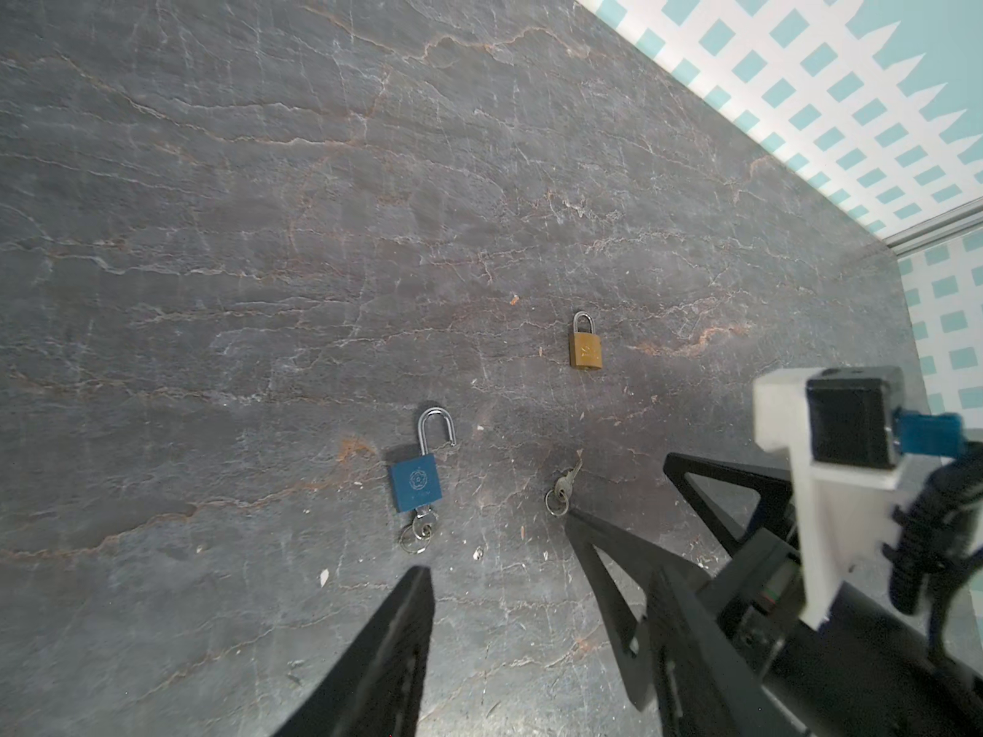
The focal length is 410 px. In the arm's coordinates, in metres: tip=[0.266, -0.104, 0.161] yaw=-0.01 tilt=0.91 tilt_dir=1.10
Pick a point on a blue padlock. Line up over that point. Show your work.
Blue padlock: pixel (413, 474)
Going straight down, the gripper lands at: (388, 543)
Gap right in the picture ≈ 0.008 m
Gap up in the picture ≈ 0.033 m
Picture right, in the arm's axes = (cos(yaw), sin(yaw)) = (cos(-0.01), sin(-0.01)) = (1.000, -0.010)
Picture up, in the arm's axes = (-sin(yaw), cos(yaw)) = (0.010, 1.000)
Move = gap right * picture right + gap up * picture up = 0.008 * (1.000, -0.010) + 0.033 * (0.010, 1.000) = (0.008, 0.033) m
Goal = tip + move = (0.266, -0.104) + (0.008, 0.033) = (0.274, -0.071) m
Distance to move = sqrt(0.008^2 + 0.033^2) = 0.034 m
Lined up to begin with (within 0.02 m)? 0.034 >= 0.02, so no
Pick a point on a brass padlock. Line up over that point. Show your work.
Brass padlock: pixel (585, 341)
Going straight down, the gripper lands at: (388, 543)
Gap right in the picture ≈ 0.127 m
Gap up in the picture ≈ 0.126 m
Picture right, in the arm's axes = (cos(yaw), sin(yaw)) = (cos(-0.01), sin(-0.01)) = (1.000, -0.010)
Picture up, in the arm's axes = (-sin(yaw), cos(yaw)) = (0.010, 1.000)
Move = gap right * picture right + gap up * picture up = 0.127 * (1.000, -0.010) + 0.126 * (0.010, 1.000) = (0.128, 0.125) m
Goal = tip + move = (0.266, -0.104) + (0.128, 0.125) = (0.394, 0.021) m
Distance to move = sqrt(0.128^2 + 0.125^2) = 0.179 m
Lined up to begin with (within 0.02 m)? 0.179 >= 0.02, so no
